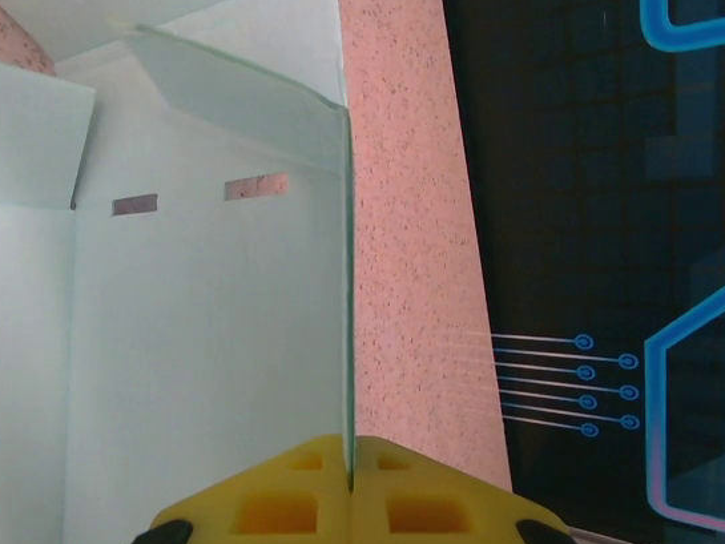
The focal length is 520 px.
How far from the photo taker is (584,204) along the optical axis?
0.47 m

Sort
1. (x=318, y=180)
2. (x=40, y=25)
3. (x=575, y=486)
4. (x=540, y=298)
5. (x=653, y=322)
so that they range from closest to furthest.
1. (x=318, y=180)
2. (x=40, y=25)
3. (x=653, y=322)
4. (x=540, y=298)
5. (x=575, y=486)

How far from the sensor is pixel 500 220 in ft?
1.70

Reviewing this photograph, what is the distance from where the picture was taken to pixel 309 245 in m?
0.13

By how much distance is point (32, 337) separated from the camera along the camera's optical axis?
0.496 ft

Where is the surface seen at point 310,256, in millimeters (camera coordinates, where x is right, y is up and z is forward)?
(-13, 4, 129)

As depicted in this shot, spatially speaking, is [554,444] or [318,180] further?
[554,444]

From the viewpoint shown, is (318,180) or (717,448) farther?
(717,448)

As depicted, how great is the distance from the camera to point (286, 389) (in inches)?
5.18

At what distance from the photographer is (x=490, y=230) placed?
527 millimetres

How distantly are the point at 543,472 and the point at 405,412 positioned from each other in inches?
12.89

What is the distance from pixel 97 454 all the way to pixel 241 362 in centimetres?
6.1

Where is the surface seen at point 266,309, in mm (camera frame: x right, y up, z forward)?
(-25, -10, 134)

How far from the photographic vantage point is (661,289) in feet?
1.55

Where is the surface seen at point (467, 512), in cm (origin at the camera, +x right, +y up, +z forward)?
(1.4, -3.1, 6.7)

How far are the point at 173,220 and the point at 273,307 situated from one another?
0.04m

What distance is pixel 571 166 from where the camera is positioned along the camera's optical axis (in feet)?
1.52

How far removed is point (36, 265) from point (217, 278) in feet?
0.20

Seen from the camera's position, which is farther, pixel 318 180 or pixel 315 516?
pixel 318 180

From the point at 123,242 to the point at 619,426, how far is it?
54.9cm

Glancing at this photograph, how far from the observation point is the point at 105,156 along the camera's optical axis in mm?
158

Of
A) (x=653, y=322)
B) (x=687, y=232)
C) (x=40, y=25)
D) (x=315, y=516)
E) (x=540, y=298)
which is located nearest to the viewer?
(x=315, y=516)

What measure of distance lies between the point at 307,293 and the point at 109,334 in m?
0.07
